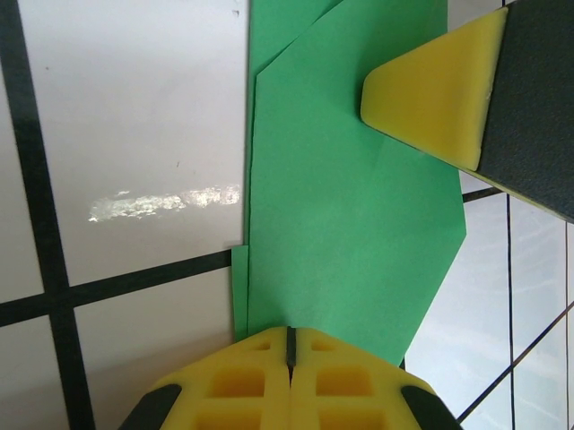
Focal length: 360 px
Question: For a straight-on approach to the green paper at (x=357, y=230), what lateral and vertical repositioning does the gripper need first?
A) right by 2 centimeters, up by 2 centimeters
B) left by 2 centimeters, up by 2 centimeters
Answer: A

